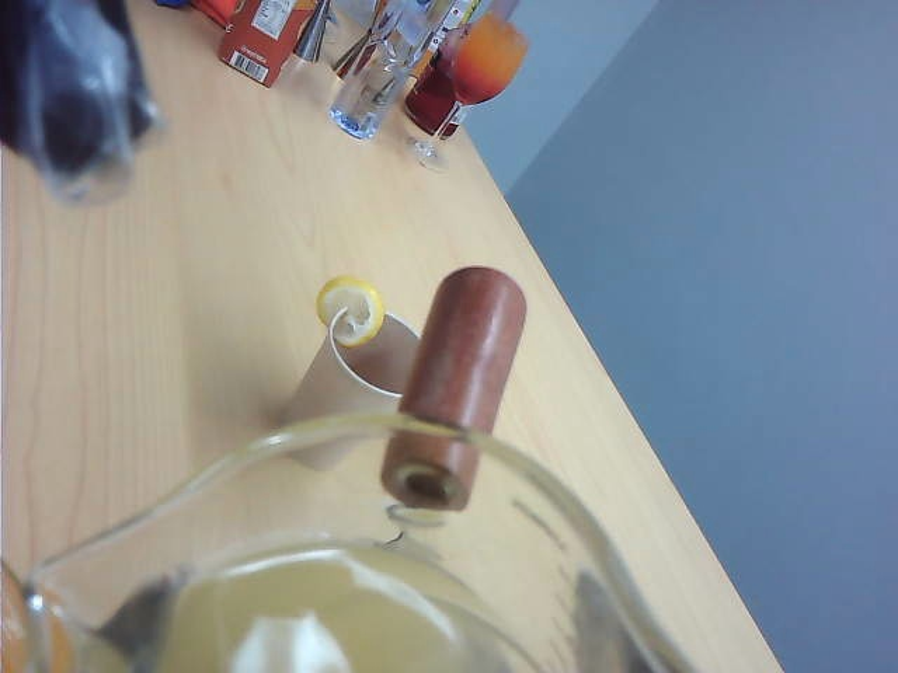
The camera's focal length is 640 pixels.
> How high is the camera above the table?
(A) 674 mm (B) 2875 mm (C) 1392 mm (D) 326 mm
(D)
